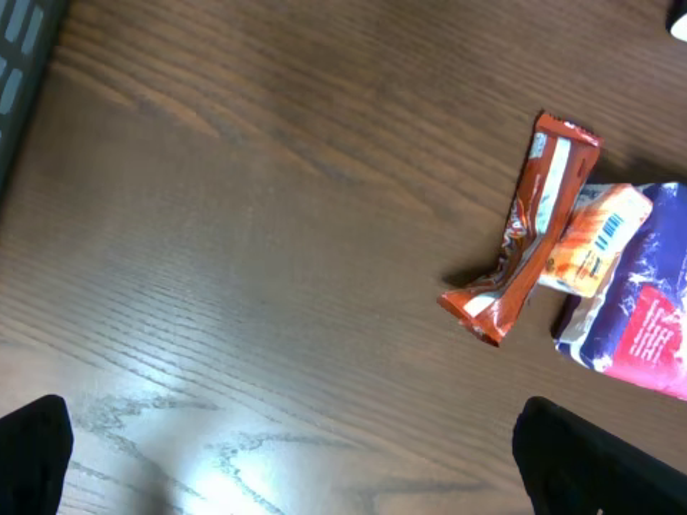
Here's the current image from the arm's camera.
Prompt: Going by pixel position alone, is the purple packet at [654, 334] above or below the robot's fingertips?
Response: Above

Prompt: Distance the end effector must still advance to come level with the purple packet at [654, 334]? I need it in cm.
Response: 17.6 centimetres

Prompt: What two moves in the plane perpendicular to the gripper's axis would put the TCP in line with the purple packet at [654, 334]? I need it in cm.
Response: Right 23.6 centimetres, down 10.3 centimetres

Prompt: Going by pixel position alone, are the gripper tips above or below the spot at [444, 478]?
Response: Above

